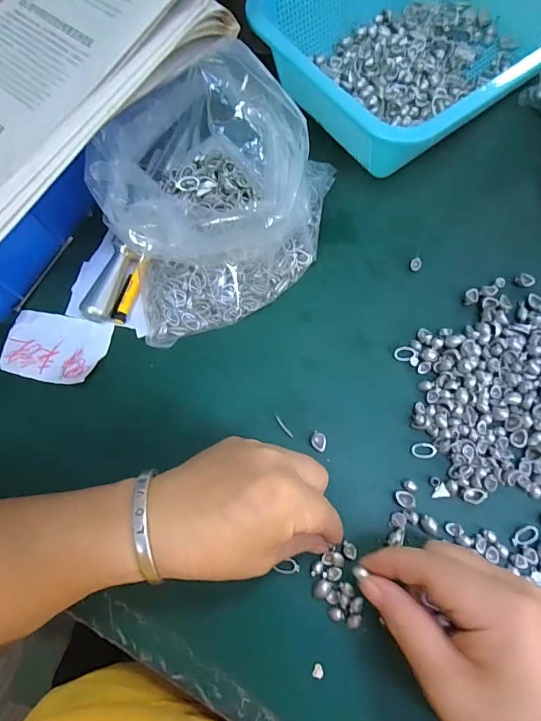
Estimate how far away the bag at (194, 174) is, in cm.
29.5
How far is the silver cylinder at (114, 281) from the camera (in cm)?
31.2
